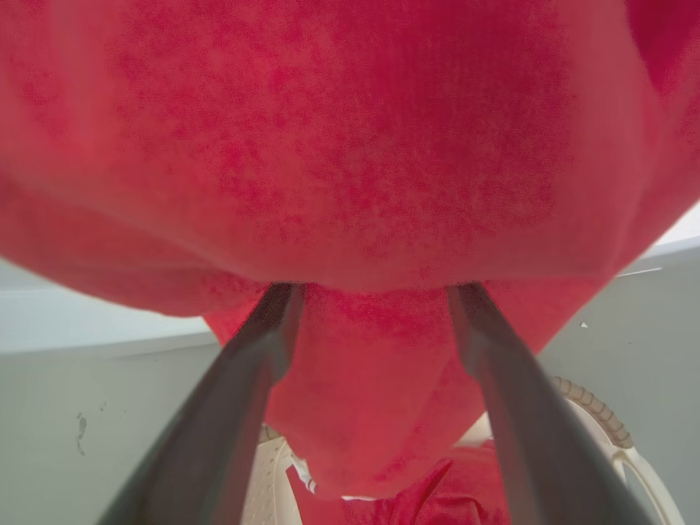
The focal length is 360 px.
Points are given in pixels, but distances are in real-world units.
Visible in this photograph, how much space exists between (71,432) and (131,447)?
6.8cm

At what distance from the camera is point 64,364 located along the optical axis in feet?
1.316

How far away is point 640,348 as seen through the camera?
0.377 m

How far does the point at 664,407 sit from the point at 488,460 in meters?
0.230

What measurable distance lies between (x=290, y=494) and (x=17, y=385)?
0.319 m

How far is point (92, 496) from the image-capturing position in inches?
14.61

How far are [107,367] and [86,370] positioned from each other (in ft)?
0.079

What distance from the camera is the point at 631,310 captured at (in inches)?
15.23

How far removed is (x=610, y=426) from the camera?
0.726 feet

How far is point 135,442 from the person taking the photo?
0.378 m

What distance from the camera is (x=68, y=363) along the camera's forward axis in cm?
40.1

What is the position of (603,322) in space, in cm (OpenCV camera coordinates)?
(29.1, 7.0, 38.6)

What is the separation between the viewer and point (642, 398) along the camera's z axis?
0.366 meters

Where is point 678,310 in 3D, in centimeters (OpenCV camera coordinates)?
(38.7, 5.7, 38.2)

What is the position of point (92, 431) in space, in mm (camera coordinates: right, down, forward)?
(-262, 173, 384)

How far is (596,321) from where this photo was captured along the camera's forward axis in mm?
387
